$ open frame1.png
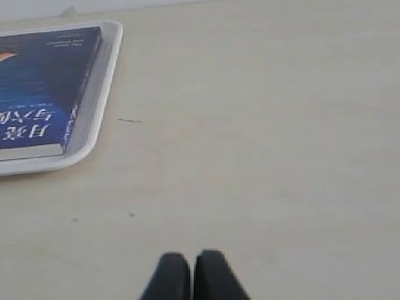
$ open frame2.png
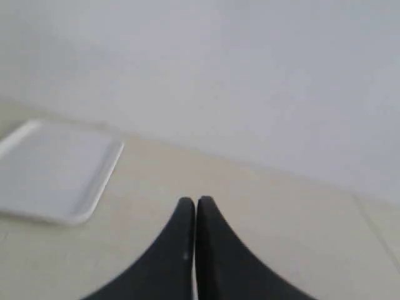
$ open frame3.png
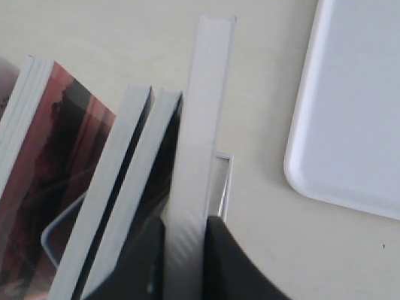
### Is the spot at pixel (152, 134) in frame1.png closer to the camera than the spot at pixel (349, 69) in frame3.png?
no

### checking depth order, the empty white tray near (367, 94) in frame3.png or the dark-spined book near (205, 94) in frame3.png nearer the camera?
the dark-spined book

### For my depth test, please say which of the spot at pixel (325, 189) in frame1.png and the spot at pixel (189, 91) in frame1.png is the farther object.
the spot at pixel (189, 91) in frame1.png

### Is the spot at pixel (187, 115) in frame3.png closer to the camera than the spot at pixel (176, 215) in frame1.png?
yes

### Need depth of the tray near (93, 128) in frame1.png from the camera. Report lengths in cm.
46.2 cm

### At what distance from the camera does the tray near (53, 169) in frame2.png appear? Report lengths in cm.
46.4 cm

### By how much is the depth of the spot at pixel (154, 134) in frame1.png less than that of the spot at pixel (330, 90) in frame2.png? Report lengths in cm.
15.3 cm

